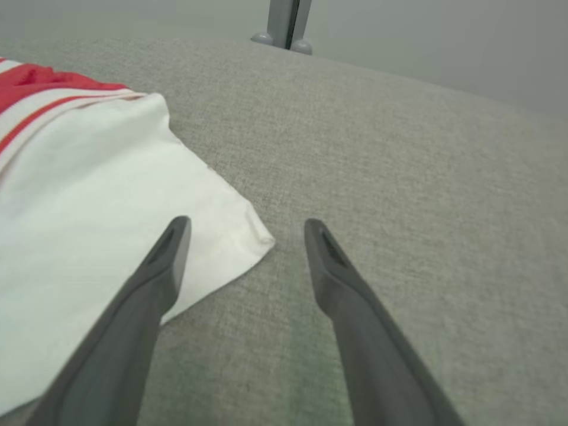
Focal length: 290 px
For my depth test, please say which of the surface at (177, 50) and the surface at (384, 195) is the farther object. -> It would be the surface at (177, 50).
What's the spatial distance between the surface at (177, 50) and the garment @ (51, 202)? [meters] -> They're about 0.151 m apart.
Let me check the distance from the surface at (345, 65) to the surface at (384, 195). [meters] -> Straight line: 0.145 m.
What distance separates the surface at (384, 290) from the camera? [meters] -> That's 0.119 m.
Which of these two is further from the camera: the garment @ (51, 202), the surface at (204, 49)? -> The surface at (204, 49) is the farther one.
